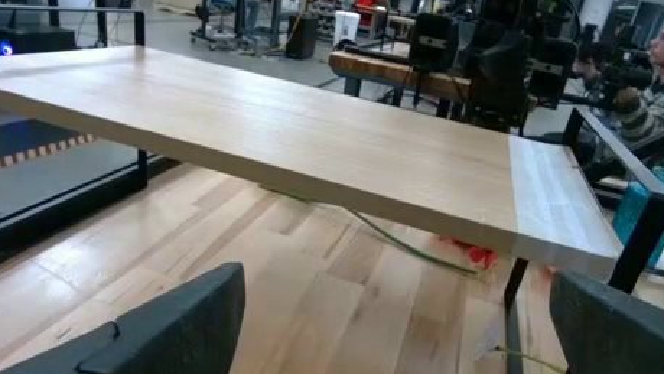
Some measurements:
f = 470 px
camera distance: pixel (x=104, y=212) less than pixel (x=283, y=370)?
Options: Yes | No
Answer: No
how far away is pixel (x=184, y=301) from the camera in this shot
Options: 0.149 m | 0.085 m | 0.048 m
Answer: 0.085 m
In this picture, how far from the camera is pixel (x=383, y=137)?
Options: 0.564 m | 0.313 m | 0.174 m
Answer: 0.313 m
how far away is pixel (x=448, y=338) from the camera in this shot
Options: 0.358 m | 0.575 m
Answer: 0.358 m
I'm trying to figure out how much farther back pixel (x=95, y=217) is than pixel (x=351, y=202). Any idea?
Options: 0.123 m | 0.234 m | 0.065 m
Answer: 0.234 m
